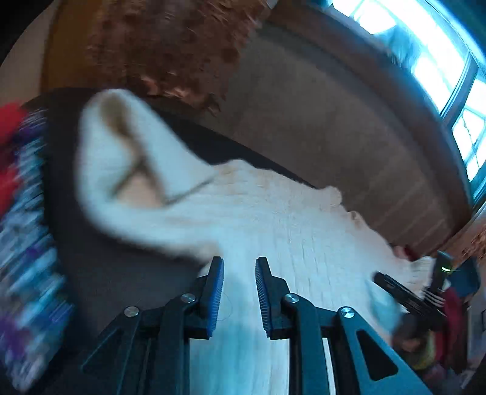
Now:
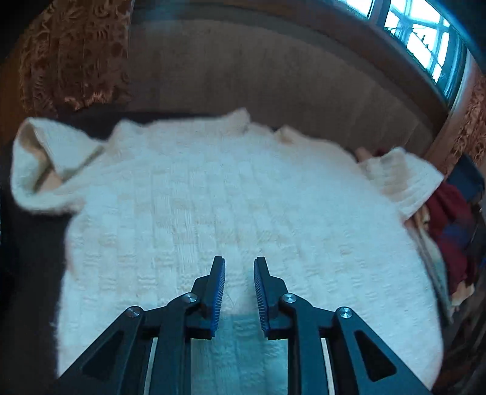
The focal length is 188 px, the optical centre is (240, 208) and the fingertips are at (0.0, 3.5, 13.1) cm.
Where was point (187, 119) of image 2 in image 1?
[295, 181]
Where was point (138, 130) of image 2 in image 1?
[254, 175]
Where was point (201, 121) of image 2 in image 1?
[307, 189]
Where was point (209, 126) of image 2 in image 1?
[312, 196]
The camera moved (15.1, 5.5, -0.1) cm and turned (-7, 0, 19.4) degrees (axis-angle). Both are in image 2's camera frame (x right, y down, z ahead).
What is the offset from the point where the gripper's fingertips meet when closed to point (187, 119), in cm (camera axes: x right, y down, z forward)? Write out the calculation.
In image 1: (295, 181)
Lens distortion: too large to triangulate
Depth by eye: about 27.6 cm
Right of the camera: about -8.8 cm
Down from the camera: about -14.7 cm
Offset = (right, down, depth) - fingertips = (-8.8, -14.7, 27.6) - (0.0, 3.5, 13.1) = (-8.8, -18.2, 14.5) cm
Between the fingers? no
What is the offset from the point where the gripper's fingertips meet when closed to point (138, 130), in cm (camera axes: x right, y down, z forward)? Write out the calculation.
In image 1: (254, 175)
Lens distortion: too large to triangulate
Depth by eye: about 23.0 cm
Right of the camera: about -15.1 cm
Down from the camera: about -11.7 cm
Offset = (right, down, depth) - fingertips = (-15.1, -11.7, 23.0) - (0.0, 3.5, 13.1) = (-15.1, -15.2, 9.9) cm
Between the fingers? no
